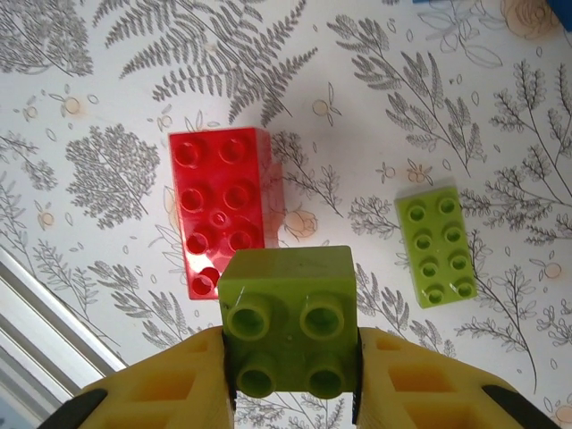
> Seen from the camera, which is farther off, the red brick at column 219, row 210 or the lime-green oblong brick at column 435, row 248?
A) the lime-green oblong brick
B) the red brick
A
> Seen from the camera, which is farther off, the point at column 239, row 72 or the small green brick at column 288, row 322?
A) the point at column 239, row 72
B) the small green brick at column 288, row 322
A
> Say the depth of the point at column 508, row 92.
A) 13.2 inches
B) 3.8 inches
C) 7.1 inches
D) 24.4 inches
C
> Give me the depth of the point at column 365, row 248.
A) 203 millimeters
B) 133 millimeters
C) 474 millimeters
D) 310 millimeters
A
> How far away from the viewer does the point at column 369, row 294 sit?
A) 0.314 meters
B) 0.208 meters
B
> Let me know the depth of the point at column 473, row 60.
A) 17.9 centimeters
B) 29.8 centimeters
A
